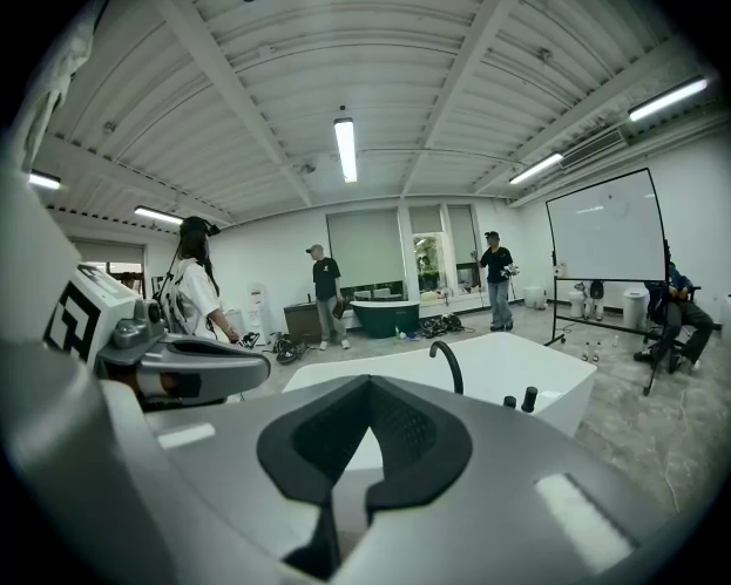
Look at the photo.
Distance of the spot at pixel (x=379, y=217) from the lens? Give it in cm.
355 centimetres
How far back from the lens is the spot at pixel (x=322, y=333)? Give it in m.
2.88 metres
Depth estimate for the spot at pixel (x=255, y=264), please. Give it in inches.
136 inches
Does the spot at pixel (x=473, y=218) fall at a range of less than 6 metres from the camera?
yes
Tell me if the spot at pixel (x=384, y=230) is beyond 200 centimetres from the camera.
yes
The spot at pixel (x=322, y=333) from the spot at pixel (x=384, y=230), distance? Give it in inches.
93 inches
